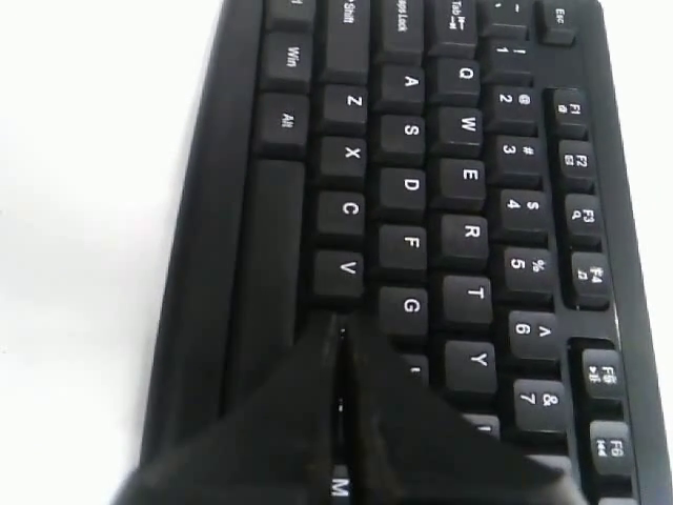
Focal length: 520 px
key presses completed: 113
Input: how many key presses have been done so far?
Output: 113 key presses
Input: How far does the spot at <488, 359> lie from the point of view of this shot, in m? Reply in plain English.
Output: The estimated depth of the spot at <488, 359> from the camera is 0.147 m.
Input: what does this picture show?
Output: a black computer keyboard turned sideways on a white surface, with a dark blurry gripper at the bottom edge.
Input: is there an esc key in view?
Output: yes, there is
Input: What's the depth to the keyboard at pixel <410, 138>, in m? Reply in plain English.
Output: The keyboard at pixel <410, 138> has a depth from the camera of 0.168 m.
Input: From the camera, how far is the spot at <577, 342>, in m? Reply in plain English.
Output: The spot at <577, 342> is at a depth of 0.154 m.
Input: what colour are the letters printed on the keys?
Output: white
